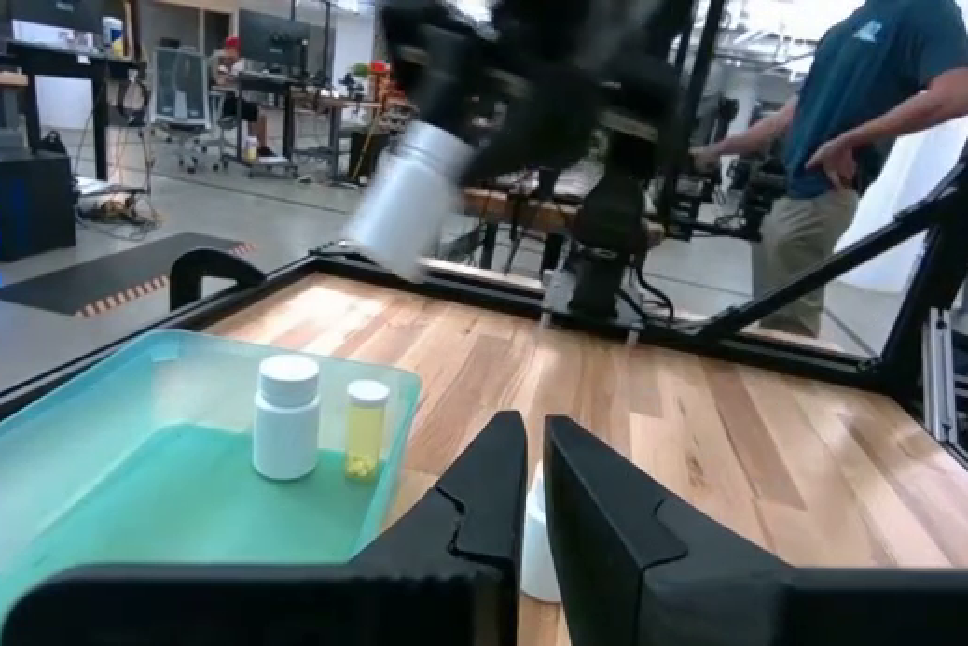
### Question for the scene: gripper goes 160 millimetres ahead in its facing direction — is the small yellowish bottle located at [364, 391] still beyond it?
yep

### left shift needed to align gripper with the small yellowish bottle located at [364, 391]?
yep

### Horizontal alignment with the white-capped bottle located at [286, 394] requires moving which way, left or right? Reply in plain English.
Confirmed: left.

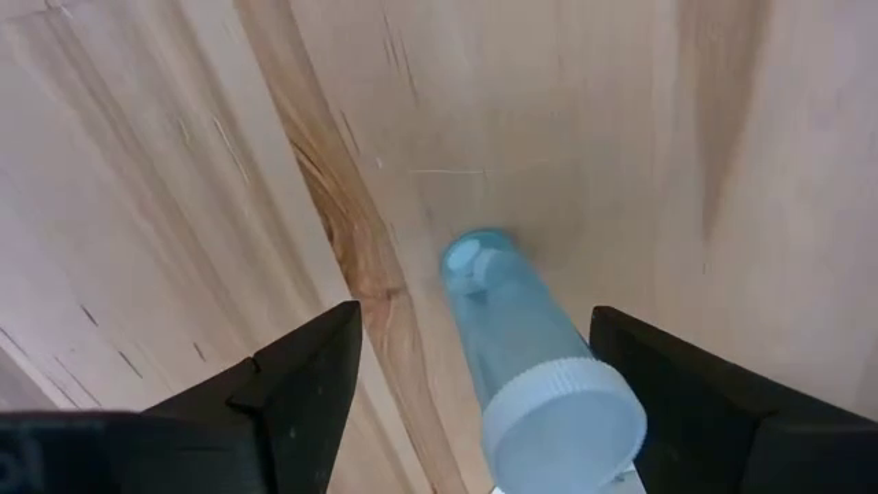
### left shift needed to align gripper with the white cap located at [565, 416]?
nope

